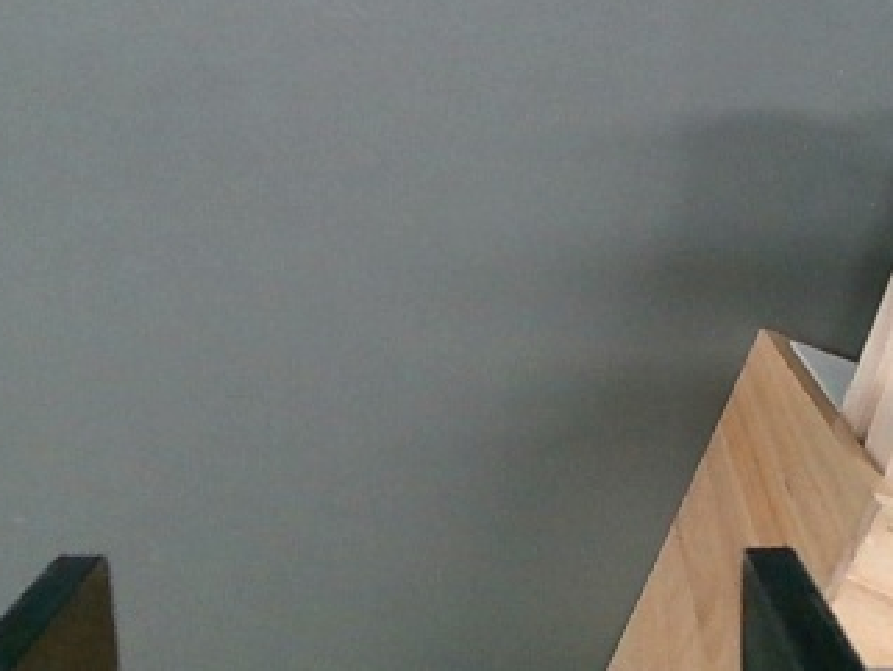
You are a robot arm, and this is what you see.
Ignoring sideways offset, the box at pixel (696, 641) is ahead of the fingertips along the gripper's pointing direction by 33.5cm.
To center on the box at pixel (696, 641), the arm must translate right.
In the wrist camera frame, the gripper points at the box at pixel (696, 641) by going down.
